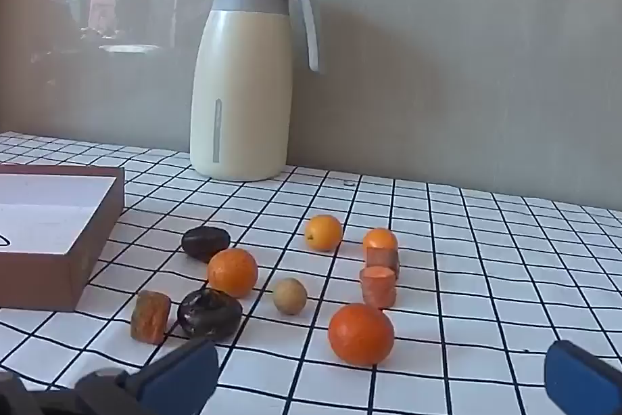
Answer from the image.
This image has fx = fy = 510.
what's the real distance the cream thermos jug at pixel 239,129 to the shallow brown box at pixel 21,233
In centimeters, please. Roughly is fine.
29 cm.
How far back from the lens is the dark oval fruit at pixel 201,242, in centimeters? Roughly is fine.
41 cm.
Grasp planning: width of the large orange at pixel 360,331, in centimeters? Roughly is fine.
4 cm.
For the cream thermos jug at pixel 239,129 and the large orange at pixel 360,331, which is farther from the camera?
The cream thermos jug.
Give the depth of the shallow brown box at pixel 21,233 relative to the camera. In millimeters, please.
396 mm.
